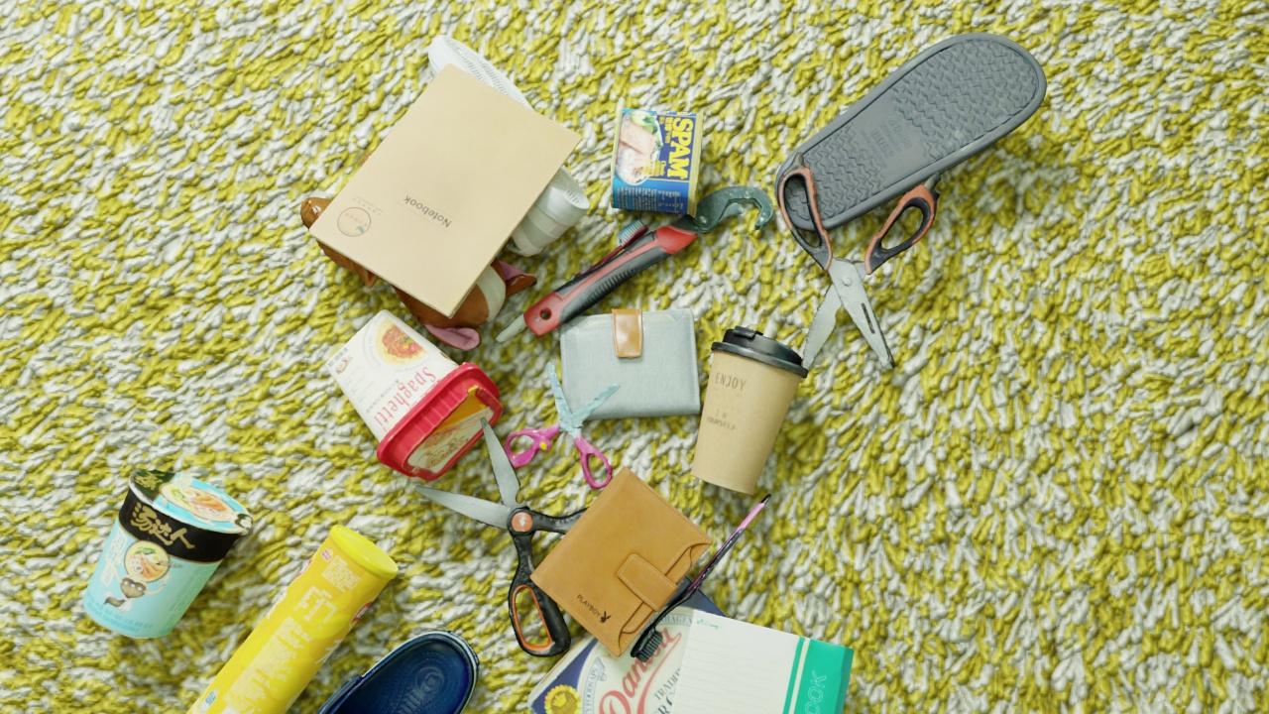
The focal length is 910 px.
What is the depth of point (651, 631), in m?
0.80
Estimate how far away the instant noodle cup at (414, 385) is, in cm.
82.5
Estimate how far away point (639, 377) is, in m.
0.85
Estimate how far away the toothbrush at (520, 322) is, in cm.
88.9
